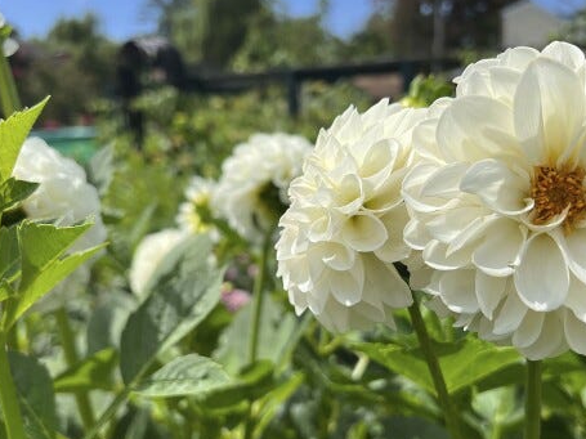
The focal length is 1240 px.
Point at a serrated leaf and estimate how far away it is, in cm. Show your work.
Position in the image: (170, 305)
Edge pixels: (122, 376), (210, 243)
Size in the image = sqrt((210 - 122)^2 + (376 - 243)^2) = 159 px
True size ≈ 8.2 cm
Distance from the camera = focal length * true size / size in the image = 1240 * 8.2 / 159 = 63.9 cm
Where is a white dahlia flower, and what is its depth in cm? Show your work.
Position in the image: (352, 219)
Edge pixels: (329, 327), (378, 103)
Size in the image = sqrt((378 - 329)^2 + (327 - 103)^2) = 229 px
True size ≈ 9.1 cm
Distance from the camera = focal length * true size / size in the image = 1240 * 9.1 / 229 = 49.3 cm
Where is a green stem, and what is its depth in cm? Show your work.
Position in the image: (258, 299)
Edge pixels: (250, 363), (267, 232)
Size in the image = sqrt((267 - 250)^2 + (363 - 232)^2) = 132 px
True size ≈ 8.3 cm
Distance from the camera = focal length * true size / size in the image = 1240 * 8.3 / 132 = 78.0 cm
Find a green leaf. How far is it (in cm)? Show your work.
Position in the image: (451, 361)
Edge pixels: (354, 346), (520, 362)
Size in the image = sqrt((520 - 354)^2 + (362 - 346)^2) = 167 px
True size ≈ 7.6 cm
Distance from the camera = focal length * true size / size in the image = 1240 * 7.6 / 167 = 56.4 cm
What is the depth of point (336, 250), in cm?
48.8
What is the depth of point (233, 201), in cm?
85.7
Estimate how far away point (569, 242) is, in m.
0.457
